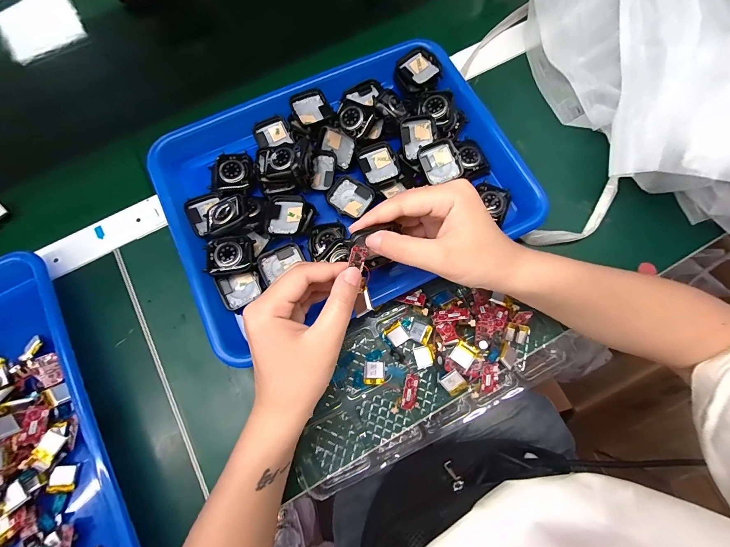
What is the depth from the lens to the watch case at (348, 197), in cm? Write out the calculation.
Edges: (331, 187), (369, 207)
True size across the view ≈ 4.3 cm
Apparent size = √((369 - 331)² + (207 - 187)²) = 43 px
Focal length ≈ 330 px
Depth = focal length × true size / apparent size = 330 × 4.3 / 43 = 33.0 cm
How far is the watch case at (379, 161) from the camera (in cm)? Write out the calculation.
Edges: (371, 145), (386, 182)
True size across the view ≈ 3.9 cm
Apparent size = √((386 - 371)² + (182 - 145)²) = 40 px
Depth = focal length × true size / apparent size = 330 × 3.9 / 40 = 32.2 cm
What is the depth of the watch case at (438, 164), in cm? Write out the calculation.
Edges: (435, 142), (447, 182)
True size across the view ≈ 4.1 cm
Apparent size = √((447 - 435)² + (182 - 142)²) = 42 px
Depth = focal length × true size / apparent size = 330 × 4.1 / 42 = 32.2 cm
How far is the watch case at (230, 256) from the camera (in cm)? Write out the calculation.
Edges: (206, 258), (255, 258)
True size across the view ≈ 4.4 cm
Apparent size = 255 - 206 = 49 px
Depth = focal length × true size / apparent size = 330 × 4.4 / 49 = 29.6 cm
